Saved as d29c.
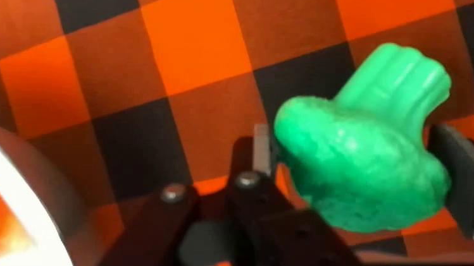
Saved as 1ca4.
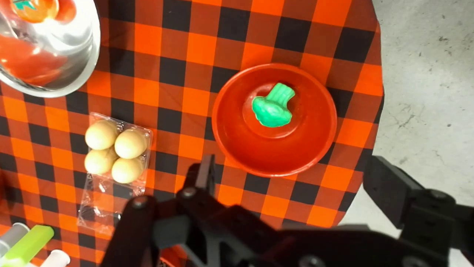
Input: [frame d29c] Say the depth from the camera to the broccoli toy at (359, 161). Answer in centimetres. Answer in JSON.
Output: {"answer_cm": 13.0}
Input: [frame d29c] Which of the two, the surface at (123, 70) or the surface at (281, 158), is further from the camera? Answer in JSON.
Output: {"answer": "surface at (123, 70)"}
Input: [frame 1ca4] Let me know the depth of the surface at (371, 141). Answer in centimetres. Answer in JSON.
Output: {"answer_cm": 40.4}
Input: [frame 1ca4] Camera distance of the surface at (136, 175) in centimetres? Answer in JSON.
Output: {"answer_cm": 44.2}
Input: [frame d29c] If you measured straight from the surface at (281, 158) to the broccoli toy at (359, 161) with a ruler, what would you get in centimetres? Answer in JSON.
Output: {"answer_cm": 3.2}
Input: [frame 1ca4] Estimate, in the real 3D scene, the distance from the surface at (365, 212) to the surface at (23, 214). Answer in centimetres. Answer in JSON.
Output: {"answer_cm": 136.2}
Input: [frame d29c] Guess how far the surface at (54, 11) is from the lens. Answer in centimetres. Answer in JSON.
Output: {"answer_cm": 21.3}
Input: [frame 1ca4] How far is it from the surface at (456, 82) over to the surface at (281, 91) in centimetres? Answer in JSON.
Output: {"answer_cm": 104.5}
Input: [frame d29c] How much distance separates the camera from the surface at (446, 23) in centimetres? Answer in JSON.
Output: {"answer_cm": 16.4}
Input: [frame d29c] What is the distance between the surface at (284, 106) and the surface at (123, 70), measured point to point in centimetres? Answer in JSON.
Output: {"answer_cm": 9.0}
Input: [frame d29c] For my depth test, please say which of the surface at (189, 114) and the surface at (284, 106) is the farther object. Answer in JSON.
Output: {"answer": "surface at (189, 114)"}
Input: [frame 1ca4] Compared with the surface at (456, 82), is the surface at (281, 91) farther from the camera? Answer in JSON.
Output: {"answer": false}
